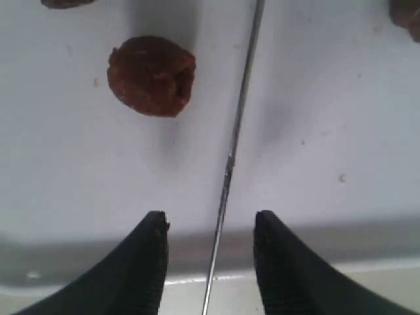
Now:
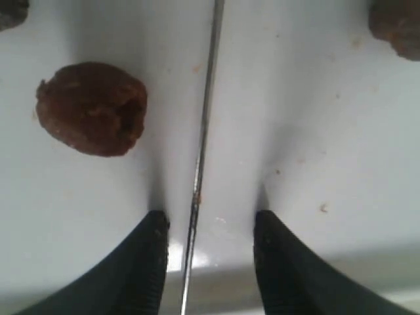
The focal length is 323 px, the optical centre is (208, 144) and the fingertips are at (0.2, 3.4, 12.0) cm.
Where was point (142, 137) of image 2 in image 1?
[189, 103]
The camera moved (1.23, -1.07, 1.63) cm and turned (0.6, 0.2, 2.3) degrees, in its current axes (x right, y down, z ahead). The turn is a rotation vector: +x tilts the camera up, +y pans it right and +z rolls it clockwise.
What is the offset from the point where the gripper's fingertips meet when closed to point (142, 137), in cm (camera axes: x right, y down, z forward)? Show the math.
In image 1: (189, 103)
Lens distortion: small
With the camera's turn undone = (189, 103) rotated by (-0.6, -0.2, -2.3) degrees = (186, 107)
Parallax in x = 186 - 142 = 44 px
Pixels from centre = 186 - 208 = -22 px
Depth = (focal length * move right - pixels from centre * move ahead) / parallax = (323 * 1.23 - (-22) * 1.63) / 44 = (397.29 - (-35.86)) / 44 = 433.15 / 44 = 9.8 cm
Right of the camera = (x - centre x) * depth / focal length = (142 - 208) * 9.8 / 323 = -2.0 cm
Down from the camera = (y - centre y) * depth / focal length = (137 - 144) * 9.8 / 323 = -0.2 cm
Offset = (right, down, depth) - fingertips = (-2.0, -0.2, 9.8) - (0.2, 3.4, 12.0) = (-2.2, -3.6, -2.2) cm
Between the fingers? no
